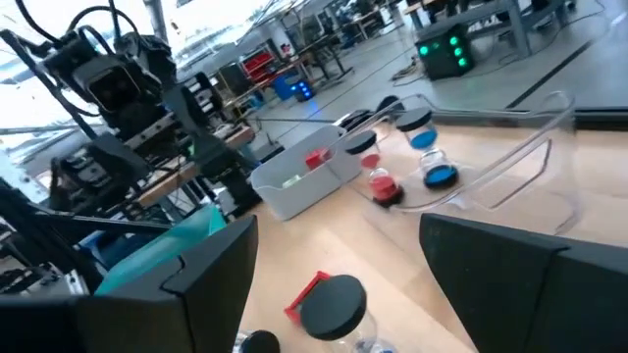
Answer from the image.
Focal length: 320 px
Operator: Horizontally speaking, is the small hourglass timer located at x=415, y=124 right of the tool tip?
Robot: yes
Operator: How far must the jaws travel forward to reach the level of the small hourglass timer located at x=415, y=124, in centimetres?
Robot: 28 centimetres ahead.
